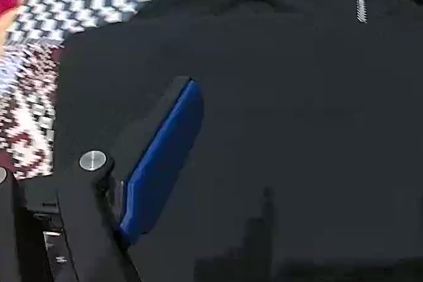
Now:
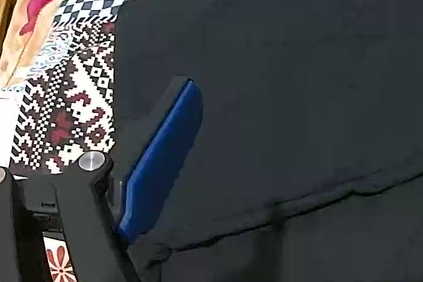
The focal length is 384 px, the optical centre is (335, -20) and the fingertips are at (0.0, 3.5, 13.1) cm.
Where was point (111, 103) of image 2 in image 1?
[53, 147]
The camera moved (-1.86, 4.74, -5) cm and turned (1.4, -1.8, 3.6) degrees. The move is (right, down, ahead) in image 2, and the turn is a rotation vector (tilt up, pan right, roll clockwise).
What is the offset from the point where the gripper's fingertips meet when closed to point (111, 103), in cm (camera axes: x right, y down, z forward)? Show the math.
Match in image 1: (53, 147)
Lens distortion: too large to triangulate
Depth ~ 28.2 cm
Right of the camera ~ -19.5 cm
Down from the camera ~ 10.8 cm
Offset = (right, down, depth) - fingertips = (-19.5, 10.8, 28.2) - (0.0, 3.5, 13.1) = (-19.5, 7.3, 15.1) cm
Would the fingertips close on that exact spot? no
